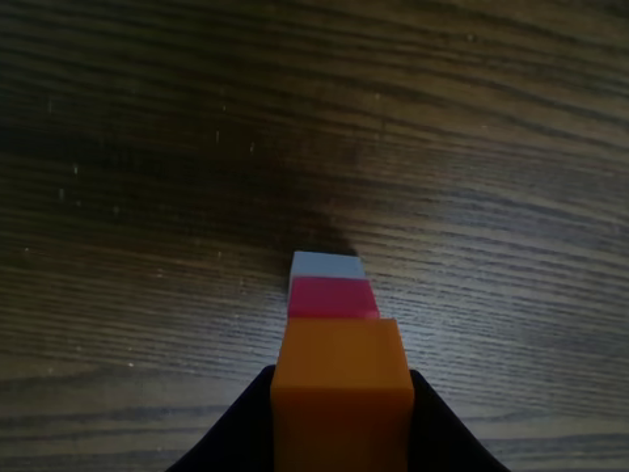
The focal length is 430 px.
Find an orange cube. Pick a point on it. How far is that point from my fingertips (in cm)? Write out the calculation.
Where the fingertips would meet: pixel (336, 394), depth ≈ 9.6 cm
Orange cube: pixel (342, 391), depth ≈ 7.6 cm
Forward = object depth - fingertip depth = 7.6 - 9.6 = -2.0 cm
Right of the fingertips ≈ 0.1 cm
Down from the fingertips ≈ -0.8 cm
Total distance = sqrt(forward^2 + right^2 + down^2) = sqrt((-2.0)^2 + 0.1^2 + (-0.8)^2) = 2.2 cm
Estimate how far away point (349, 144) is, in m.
0.159
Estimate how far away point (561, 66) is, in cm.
15.6
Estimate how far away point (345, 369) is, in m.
0.081
